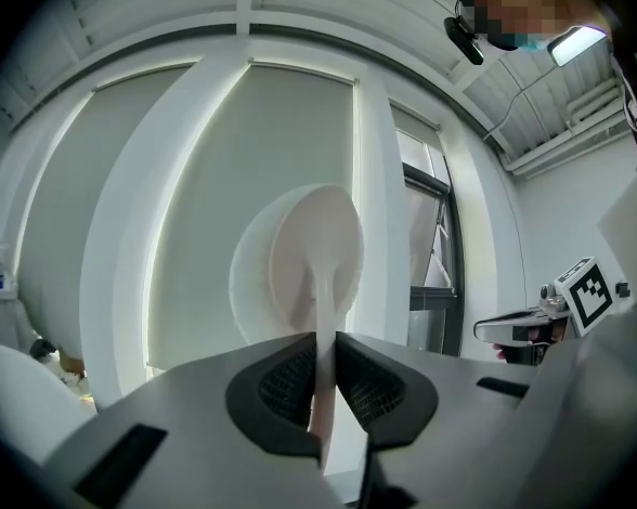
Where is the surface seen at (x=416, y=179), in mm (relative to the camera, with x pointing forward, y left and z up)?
(972, -679, 530)

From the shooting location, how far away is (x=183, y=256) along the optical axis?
52.3cm

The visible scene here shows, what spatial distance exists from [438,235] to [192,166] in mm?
1586

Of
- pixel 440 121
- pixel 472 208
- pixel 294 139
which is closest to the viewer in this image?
pixel 294 139

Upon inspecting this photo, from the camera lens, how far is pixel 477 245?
0.830 meters

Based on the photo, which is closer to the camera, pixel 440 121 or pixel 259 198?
pixel 259 198

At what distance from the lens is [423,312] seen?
1.121 metres

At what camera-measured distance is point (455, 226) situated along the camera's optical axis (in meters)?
0.978

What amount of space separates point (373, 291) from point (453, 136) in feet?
5.039

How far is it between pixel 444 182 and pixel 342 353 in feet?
5.000

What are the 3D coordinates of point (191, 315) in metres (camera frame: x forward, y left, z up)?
(0.501, 0.470, -0.224)

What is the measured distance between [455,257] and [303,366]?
131.5cm

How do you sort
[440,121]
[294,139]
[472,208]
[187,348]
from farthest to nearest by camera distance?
[440,121], [472,208], [294,139], [187,348]

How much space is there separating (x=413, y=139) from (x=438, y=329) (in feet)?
4.981

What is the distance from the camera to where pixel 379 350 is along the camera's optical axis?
7.8 centimetres

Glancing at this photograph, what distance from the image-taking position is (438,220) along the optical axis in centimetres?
109.5

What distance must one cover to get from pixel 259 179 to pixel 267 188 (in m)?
0.057

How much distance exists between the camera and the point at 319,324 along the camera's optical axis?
104 mm

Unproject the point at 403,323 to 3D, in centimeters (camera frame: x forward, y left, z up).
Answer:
(46.0, -26.9, -22.1)

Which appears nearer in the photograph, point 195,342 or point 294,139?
point 195,342

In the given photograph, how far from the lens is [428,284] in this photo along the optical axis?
1.087m

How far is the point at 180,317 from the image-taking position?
1.602 ft

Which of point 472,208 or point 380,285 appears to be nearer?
point 380,285
